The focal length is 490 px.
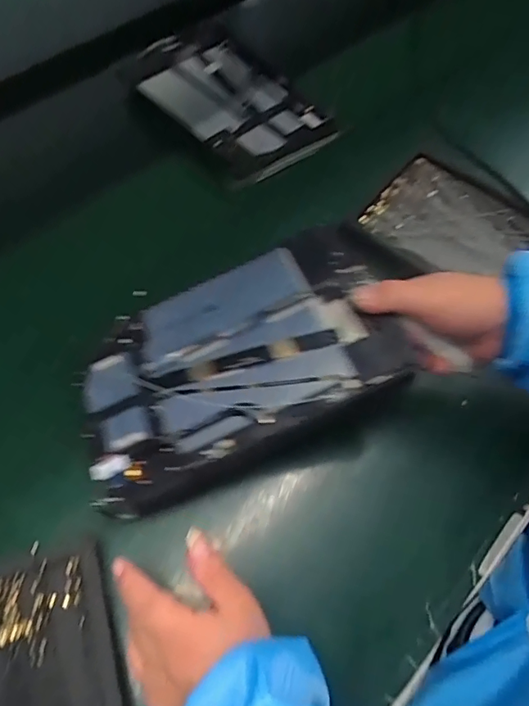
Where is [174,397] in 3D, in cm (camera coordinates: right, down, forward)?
(-6.6, 3.3, 35.7)

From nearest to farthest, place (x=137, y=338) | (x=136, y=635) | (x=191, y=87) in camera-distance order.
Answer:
(x=136, y=635) → (x=137, y=338) → (x=191, y=87)

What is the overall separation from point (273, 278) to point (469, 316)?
0.145m

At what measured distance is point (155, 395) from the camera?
1.189 feet

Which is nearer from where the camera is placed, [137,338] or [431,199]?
[137,338]

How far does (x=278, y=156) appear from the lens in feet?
1.805

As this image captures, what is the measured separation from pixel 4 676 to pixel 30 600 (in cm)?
4.3

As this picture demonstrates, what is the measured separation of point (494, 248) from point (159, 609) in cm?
45.2

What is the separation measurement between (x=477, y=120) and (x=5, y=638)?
794 millimetres

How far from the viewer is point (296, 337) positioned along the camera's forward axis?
359 millimetres

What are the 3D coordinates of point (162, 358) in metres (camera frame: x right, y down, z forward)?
(-0.078, 0.004, 0.374)

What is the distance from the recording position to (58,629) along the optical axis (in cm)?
32.1

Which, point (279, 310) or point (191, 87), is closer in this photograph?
point (279, 310)

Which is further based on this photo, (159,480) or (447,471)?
(447,471)

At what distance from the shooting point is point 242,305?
1.242 feet

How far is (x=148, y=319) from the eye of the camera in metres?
0.399

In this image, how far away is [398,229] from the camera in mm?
501

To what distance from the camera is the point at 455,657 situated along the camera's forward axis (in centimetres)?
30.7

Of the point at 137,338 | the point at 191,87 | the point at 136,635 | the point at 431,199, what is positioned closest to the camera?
the point at 136,635

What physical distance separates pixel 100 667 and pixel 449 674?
0.220 meters

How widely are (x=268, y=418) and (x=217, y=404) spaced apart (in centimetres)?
3.9

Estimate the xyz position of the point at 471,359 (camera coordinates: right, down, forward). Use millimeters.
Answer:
(152, 5, 358)

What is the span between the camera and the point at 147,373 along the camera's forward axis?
373 mm
